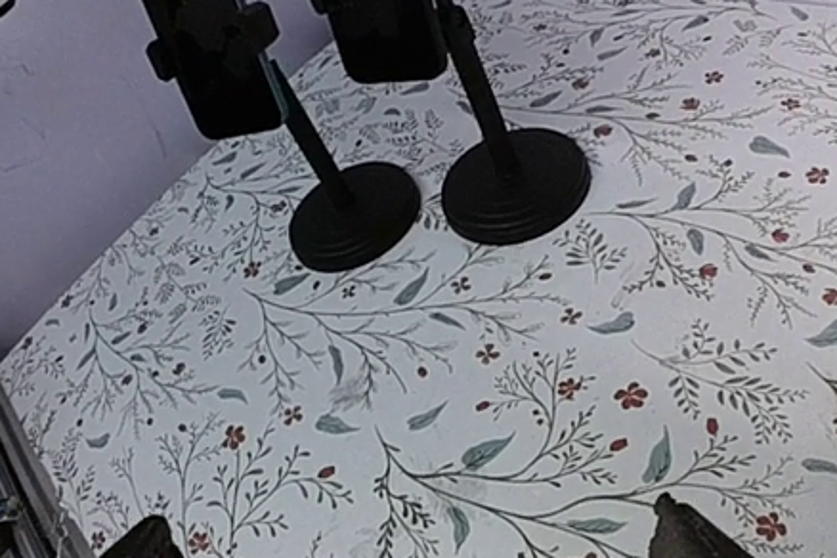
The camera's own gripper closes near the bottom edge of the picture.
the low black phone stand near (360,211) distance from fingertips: 16.6 inches
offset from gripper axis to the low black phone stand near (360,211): left 1.4 inches and down 4.9 inches
